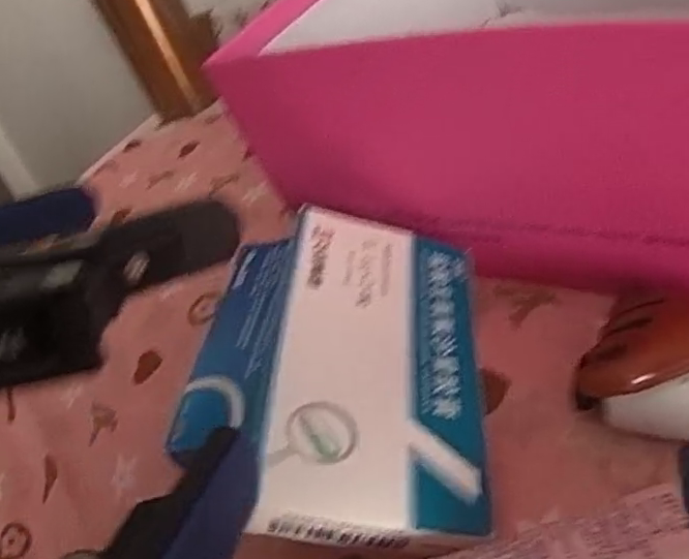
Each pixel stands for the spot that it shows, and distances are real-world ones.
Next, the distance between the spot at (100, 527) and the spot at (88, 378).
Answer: ~86 millimetres
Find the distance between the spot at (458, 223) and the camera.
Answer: ~201 millimetres
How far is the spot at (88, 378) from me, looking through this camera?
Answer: ~270 millimetres
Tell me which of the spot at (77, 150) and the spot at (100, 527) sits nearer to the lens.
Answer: the spot at (100, 527)
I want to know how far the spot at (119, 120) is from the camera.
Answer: ~902 millimetres
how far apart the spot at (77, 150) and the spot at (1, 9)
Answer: ~299 millimetres
